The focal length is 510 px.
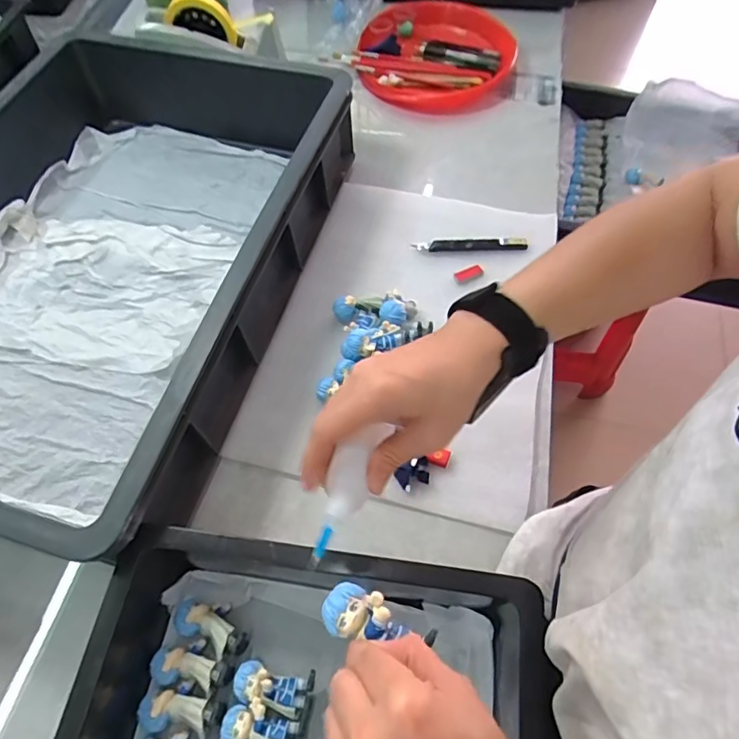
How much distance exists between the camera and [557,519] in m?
0.421

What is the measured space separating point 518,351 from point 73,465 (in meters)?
0.439

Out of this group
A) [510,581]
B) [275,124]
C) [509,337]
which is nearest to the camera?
[509,337]

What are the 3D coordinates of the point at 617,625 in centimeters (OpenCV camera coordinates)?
(11.7, 12.0, 24.1)

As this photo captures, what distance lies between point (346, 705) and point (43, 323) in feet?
1.784

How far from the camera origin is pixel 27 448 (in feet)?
1.698

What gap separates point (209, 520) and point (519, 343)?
13.65 inches

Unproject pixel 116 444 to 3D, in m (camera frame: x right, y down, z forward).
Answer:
(-0.253, 0.075, 0.516)

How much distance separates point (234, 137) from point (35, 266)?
311mm

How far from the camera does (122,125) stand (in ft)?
2.460

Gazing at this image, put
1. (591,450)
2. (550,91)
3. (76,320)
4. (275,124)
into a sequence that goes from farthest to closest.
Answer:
(591,450), (550,91), (275,124), (76,320)

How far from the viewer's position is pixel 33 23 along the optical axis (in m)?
0.909

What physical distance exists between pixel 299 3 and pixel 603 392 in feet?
3.589

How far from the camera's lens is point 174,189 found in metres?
0.697

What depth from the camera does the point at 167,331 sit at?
576 millimetres

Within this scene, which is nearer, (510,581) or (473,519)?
(510,581)

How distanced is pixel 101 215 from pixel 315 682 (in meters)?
0.603

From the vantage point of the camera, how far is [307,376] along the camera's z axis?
22.36 inches

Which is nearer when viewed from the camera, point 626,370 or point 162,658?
point 162,658

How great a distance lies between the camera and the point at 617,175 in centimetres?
92.7

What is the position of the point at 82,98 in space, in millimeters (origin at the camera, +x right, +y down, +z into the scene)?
(-399, -377, 714)

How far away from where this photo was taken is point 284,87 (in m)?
0.629

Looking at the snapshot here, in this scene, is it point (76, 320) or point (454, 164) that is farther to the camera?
point (454, 164)
